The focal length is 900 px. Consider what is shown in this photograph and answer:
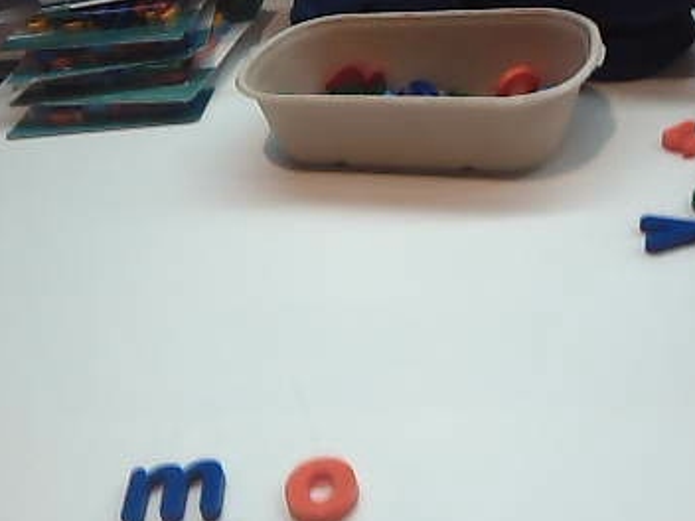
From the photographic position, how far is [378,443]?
0.315 metres

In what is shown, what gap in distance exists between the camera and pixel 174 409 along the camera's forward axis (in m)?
0.346

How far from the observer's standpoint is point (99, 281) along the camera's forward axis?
1.401 feet

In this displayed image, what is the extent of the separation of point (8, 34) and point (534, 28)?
357mm

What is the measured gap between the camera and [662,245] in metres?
0.379

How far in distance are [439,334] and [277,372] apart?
0.066 meters

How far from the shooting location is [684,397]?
31.2cm

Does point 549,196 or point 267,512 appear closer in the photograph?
point 267,512

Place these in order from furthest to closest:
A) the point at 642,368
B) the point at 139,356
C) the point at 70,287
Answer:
1. the point at 70,287
2. the point at 139,356
3. the point at 642,368

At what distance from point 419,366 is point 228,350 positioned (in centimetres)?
8.1

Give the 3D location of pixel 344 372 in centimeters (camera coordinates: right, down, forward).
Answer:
(-0.1, 4.3, 34.8)

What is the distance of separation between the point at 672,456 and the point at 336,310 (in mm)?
147

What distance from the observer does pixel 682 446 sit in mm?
295

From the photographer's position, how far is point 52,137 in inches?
22.47

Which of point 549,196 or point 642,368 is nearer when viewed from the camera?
point 642,368

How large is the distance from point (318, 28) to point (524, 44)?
12.0 centimetres

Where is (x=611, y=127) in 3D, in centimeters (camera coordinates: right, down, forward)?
(13.9, -7.1, 47.4)

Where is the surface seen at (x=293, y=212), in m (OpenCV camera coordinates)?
(-0.027, -0.024, 0.452)

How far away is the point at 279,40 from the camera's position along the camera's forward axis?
51.5cm

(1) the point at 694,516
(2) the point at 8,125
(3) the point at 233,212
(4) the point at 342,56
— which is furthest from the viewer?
(2) the point at 8,125

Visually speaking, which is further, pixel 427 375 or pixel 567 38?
pixel 567 38

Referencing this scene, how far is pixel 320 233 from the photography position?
0.433m

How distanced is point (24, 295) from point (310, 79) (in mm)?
208
